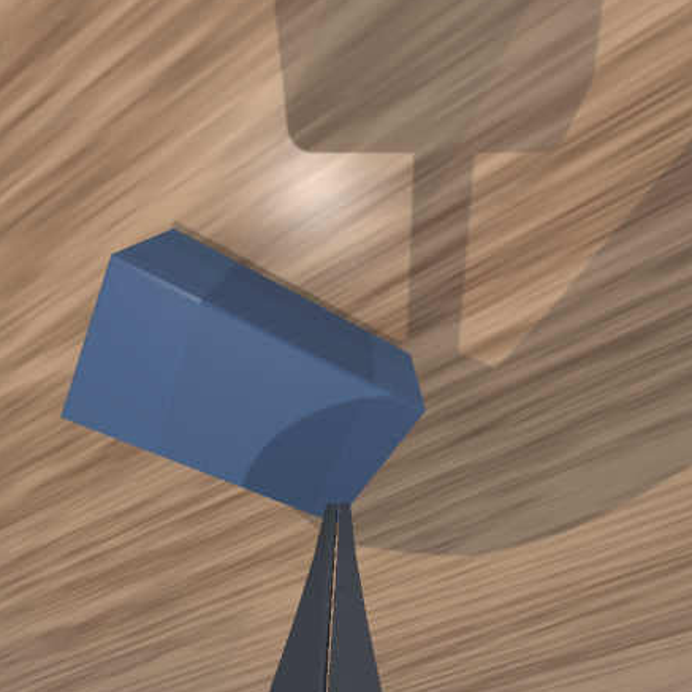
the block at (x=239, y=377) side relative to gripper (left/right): Left
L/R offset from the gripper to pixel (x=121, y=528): Left: 4.8 inches
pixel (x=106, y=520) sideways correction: Left: 5.0 inches
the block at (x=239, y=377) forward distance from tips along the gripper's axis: 0.6 inches
